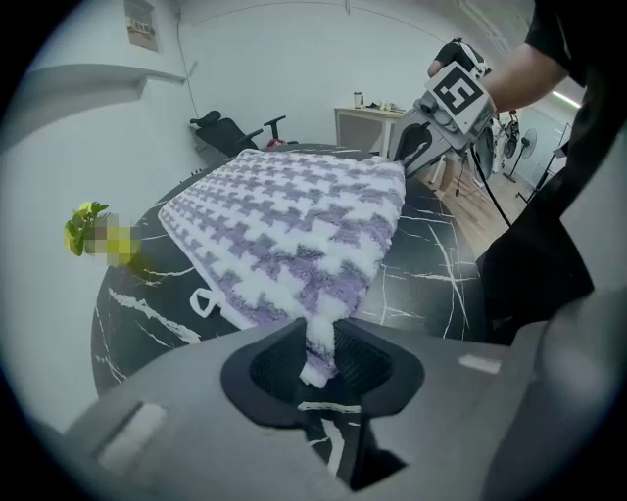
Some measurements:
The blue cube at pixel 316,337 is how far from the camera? no blue cube visible
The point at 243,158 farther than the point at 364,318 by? 11 inches
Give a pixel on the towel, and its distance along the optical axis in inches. 293,214, 7 inches
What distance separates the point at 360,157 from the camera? 13 inches
